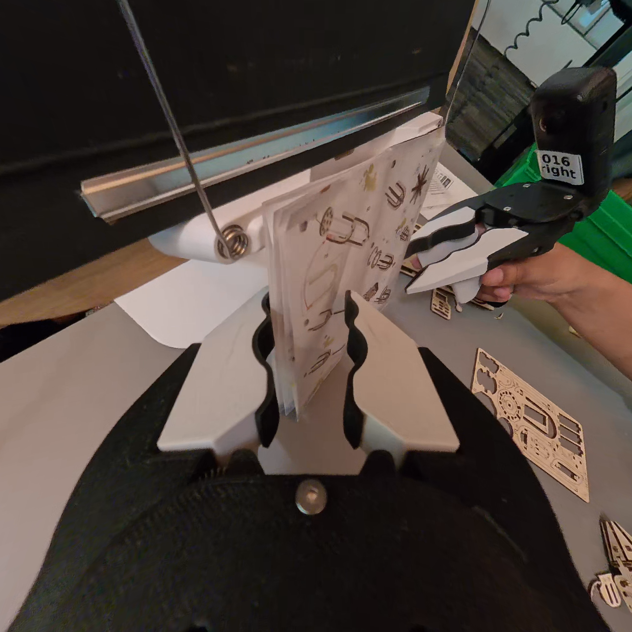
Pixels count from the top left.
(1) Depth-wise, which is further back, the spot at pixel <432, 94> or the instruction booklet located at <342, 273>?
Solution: the spot at pixel <432, 94>
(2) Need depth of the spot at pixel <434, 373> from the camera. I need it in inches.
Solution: approximately 3.2 in
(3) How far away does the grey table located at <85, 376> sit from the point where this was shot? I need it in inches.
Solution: approximately 6.7 in
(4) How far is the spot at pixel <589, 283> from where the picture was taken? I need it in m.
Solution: approximately 0.264 m
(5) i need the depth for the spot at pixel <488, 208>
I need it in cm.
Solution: approximately 25.2 cm
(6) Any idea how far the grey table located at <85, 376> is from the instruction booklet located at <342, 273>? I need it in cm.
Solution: approximately 17.4 cm
